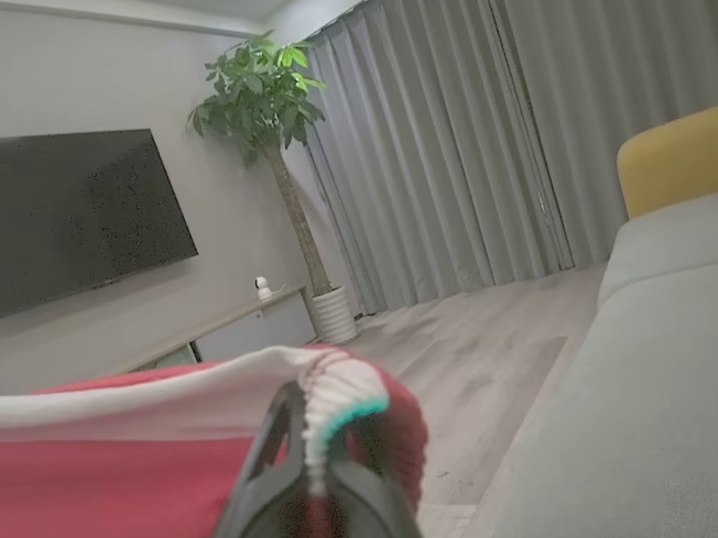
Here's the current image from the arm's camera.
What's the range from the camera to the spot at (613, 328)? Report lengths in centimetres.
~112.5 cm
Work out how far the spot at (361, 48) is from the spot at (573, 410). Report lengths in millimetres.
~3572 mm
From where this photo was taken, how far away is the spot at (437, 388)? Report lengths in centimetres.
~216.0 cm
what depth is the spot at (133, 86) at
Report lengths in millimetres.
~3060 mm
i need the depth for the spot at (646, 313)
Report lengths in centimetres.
~112.8 cm
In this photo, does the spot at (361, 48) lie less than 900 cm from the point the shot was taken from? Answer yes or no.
Yes
